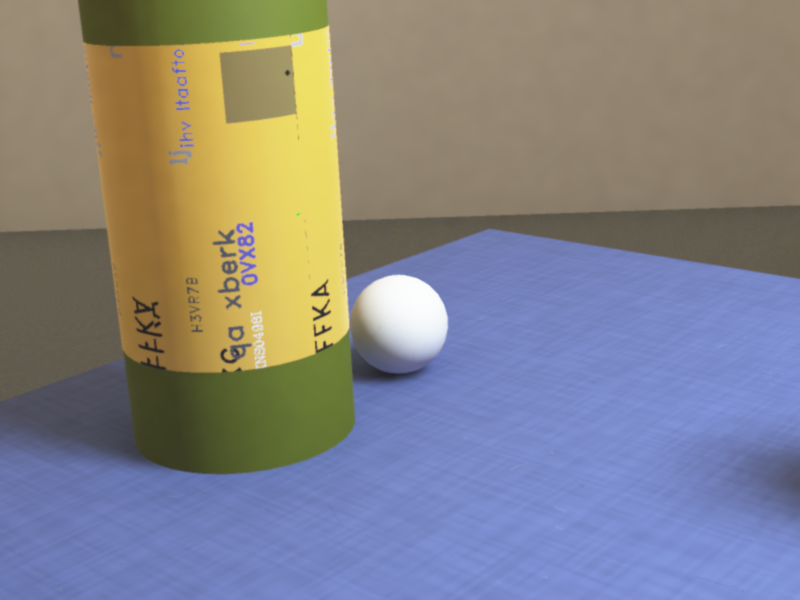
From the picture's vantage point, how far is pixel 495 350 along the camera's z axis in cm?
55.4

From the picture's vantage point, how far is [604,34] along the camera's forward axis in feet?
11.787

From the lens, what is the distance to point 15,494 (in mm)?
437

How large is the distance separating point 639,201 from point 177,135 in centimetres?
343.9

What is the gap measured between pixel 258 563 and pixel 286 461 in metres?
0.070

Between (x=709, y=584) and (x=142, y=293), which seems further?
(x=142, y=293)

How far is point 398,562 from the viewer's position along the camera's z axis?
0.377 m

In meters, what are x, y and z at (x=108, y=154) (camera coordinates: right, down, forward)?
(-0.102, -0.051, 0.425)

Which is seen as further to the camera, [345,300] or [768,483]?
[345,300]

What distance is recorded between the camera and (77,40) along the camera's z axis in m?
3.710

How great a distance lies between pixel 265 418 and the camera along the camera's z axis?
0.440 m

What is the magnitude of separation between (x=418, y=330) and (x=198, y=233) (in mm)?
126

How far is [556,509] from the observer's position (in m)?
0.405

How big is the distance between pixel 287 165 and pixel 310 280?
4.4 cm

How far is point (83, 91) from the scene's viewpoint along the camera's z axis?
3.757 m

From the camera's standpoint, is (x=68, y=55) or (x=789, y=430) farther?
(x=68, y=55)

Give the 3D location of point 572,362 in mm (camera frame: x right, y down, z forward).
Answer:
(76, 28, 535)

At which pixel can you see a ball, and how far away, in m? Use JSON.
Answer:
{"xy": [398, 324], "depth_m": 0.508}
